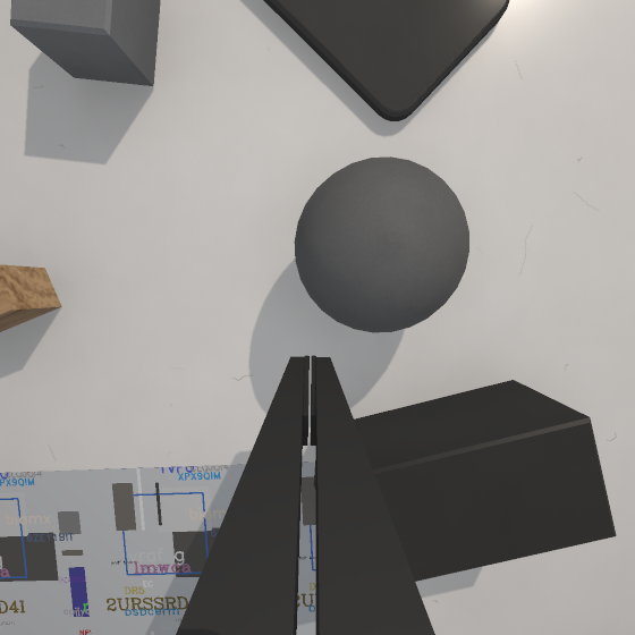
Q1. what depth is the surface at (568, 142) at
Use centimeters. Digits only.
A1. 17.6

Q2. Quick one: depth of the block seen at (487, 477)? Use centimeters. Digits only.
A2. 13.1

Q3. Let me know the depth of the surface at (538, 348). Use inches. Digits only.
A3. 7.2

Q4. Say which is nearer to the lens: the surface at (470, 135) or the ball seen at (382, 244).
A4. ball seen at (382, 244)

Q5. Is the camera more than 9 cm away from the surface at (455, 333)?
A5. Yes.

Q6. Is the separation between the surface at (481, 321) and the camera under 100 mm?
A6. No.

